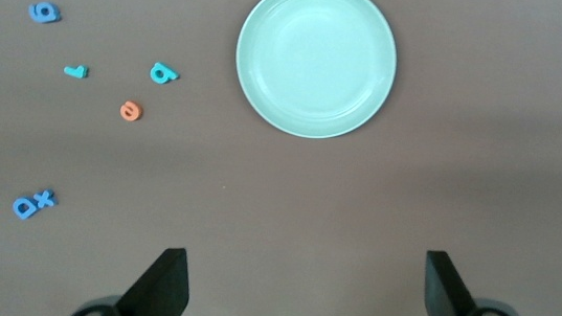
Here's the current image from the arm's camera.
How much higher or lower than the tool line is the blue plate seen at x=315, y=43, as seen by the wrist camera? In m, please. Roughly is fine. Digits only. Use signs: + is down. -0.11
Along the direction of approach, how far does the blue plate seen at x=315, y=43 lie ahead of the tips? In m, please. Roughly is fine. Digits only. 0.37
